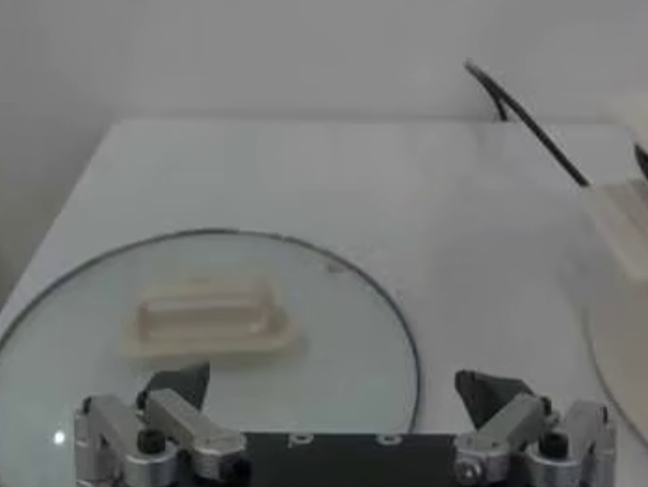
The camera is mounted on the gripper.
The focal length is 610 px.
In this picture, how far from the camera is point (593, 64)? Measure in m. 0.675
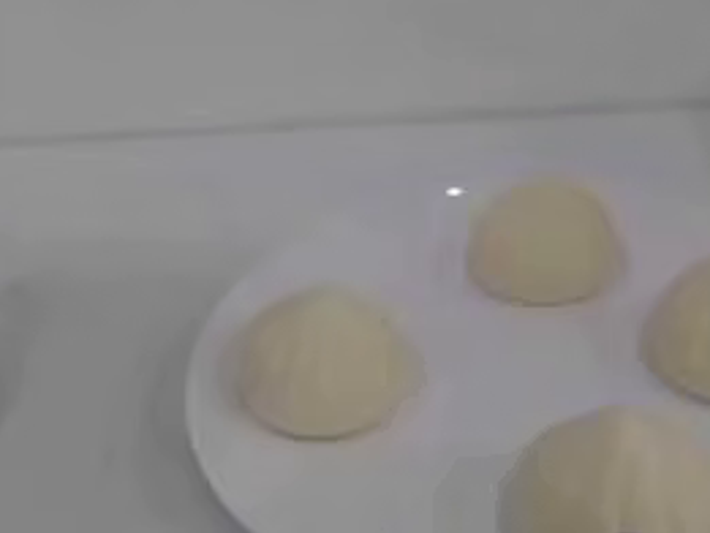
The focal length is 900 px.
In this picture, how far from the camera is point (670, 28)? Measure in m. 0.660
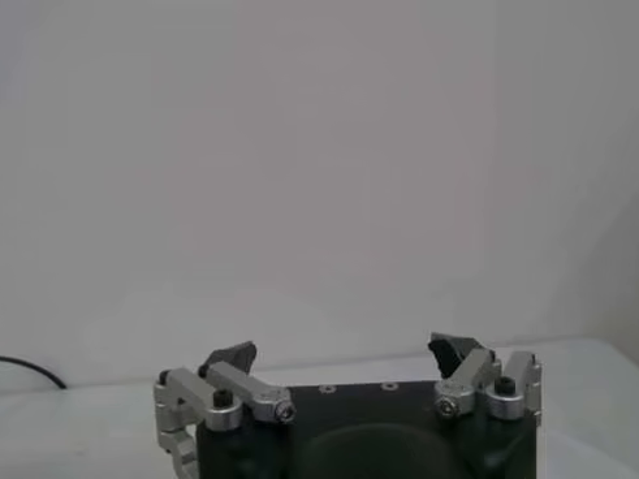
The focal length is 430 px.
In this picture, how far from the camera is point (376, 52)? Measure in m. 0.472
